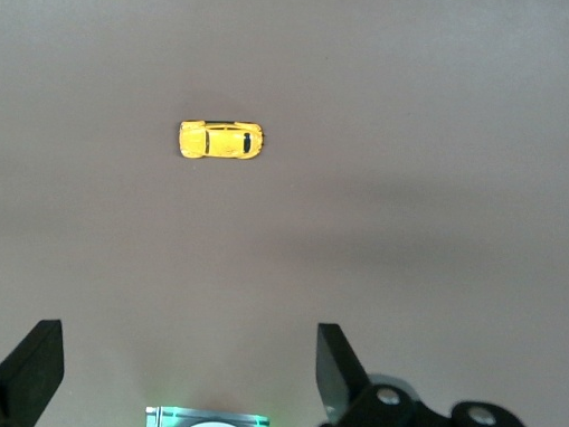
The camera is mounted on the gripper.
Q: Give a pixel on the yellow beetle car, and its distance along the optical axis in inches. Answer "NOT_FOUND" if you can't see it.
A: (220, 140), 21.1 inches
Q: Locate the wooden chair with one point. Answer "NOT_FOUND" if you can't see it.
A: NOT_FOUND
